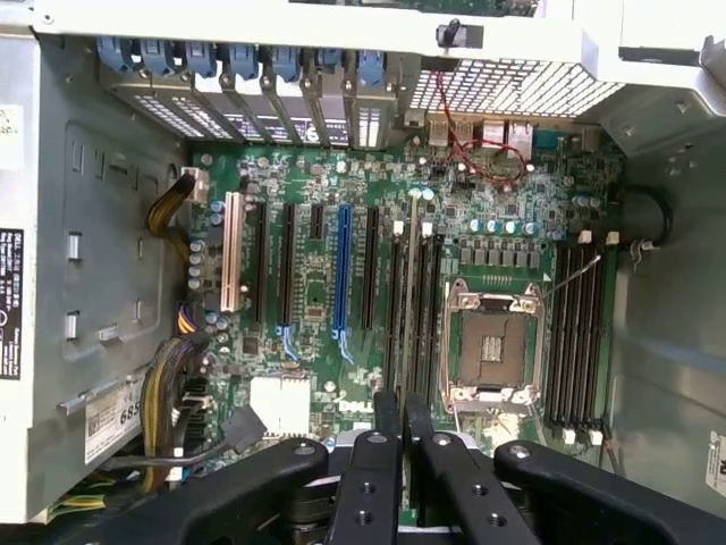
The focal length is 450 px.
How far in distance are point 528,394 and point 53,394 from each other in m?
0.30

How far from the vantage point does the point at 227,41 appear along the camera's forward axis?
17.9cm

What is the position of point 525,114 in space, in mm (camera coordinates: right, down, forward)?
(108, -107, 291)

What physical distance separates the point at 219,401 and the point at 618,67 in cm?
32.4

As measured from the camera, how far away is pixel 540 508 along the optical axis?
0.10m

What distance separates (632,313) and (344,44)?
0.907 feet

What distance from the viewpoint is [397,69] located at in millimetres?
214

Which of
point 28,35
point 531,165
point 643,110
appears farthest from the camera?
point 531,165

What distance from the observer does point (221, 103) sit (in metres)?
0.24

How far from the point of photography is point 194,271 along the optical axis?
325 mm

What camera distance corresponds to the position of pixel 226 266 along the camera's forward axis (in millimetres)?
319

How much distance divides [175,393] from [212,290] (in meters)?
0.08

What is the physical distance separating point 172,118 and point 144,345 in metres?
0.14

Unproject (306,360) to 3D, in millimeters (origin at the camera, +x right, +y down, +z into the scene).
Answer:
(-42, 62, 337)

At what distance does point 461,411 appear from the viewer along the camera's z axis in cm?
33.4

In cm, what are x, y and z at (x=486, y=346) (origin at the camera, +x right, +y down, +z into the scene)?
(9.4, 5.2, 33.8)

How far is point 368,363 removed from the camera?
33.8 cm

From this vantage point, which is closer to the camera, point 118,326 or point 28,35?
point 28,35

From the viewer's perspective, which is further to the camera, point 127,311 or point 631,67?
point 127,311

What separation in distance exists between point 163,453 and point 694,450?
311 millimetres

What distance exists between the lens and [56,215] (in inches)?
7.82

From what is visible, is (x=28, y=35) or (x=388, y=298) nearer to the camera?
(x=28, y=35)

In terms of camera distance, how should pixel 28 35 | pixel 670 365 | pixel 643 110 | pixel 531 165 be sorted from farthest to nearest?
1. pixel 531 165
2. pixel 670 365
3. pixel 643 110
4. pixel 28 35
